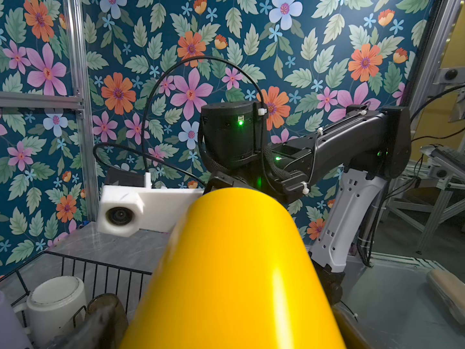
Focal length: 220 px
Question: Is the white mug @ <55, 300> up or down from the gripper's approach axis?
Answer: down

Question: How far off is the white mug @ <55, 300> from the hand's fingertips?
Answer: 15.7 in

